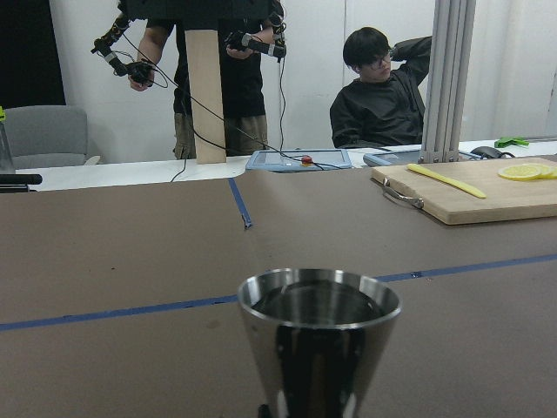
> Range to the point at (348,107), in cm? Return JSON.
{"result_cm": 194.8}
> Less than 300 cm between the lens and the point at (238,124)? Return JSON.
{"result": true}
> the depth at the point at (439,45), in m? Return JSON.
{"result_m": 0.694}
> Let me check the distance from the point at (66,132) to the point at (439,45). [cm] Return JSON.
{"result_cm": 198.9}
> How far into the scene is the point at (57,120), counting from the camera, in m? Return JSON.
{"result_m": 2.089}
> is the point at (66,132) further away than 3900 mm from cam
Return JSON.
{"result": false}
